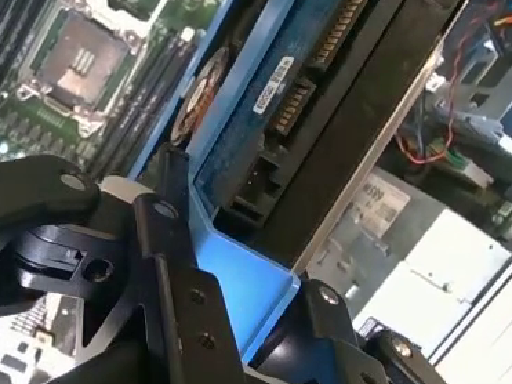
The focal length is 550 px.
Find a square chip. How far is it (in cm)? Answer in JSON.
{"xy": [87, 54], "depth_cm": 44.1}
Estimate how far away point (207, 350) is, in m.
0.083
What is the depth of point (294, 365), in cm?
11.4
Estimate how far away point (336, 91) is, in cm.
12.9
